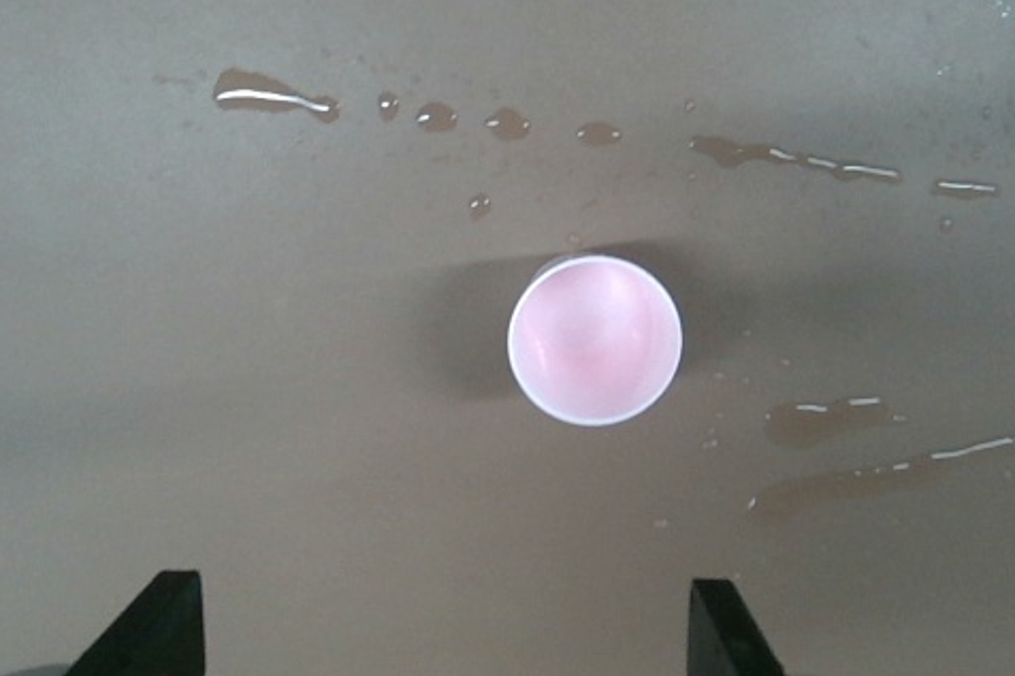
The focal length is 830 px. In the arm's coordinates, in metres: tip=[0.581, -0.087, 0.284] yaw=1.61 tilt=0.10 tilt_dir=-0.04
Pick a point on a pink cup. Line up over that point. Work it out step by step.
Pink cup: at (593, 333)
Spot straight below the gripper: (484, 326)
Offset right in the image ≈ 0.057 m
Offset up in the image ≈ -0.001 m
Image right, in the arm's axes = (cos(yaw), sin(yaw)) = (cos(1.61), sin(1.61)) = (-0.039, 0.999)
Image up, in the arm's axes = (-sin(yaw), cos(yaw)) = (-0.999, -0.039)
Move = offset right × image right + offset up × image up = 0.057 × (-0.039, 0.999) + (-0.001) × (-0.999, -0.039) = (-0.001, 0.057) m
Goal = tip + move = (0.581, -0.087) + (-0.001, 0.057) = (0.580, -0.030) m
Distance to move = √((-0.001)² + 0.057²) = 0.057 m
Lined up already (within 0.02 m)? 0.057 ≥ 0.02, so no
